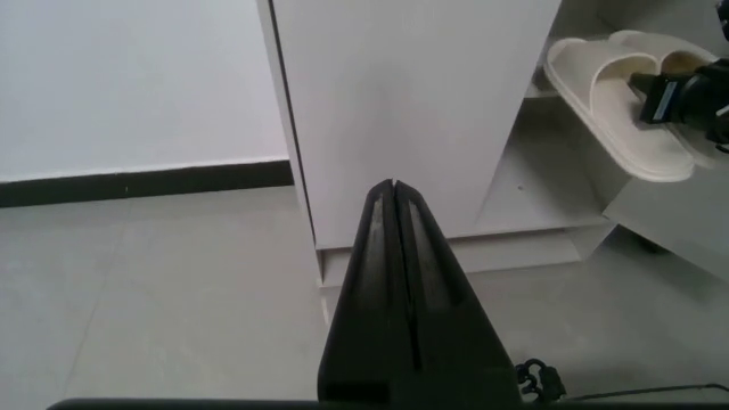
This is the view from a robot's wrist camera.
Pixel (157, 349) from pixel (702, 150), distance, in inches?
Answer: about 26.7 in
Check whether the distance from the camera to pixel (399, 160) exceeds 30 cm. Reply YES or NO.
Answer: YES
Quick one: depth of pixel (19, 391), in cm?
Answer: about 51.7 cm
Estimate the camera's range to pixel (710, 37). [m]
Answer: about 0.365 m
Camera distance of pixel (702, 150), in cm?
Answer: about 30.0 cm
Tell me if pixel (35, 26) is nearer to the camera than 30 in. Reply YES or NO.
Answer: YES
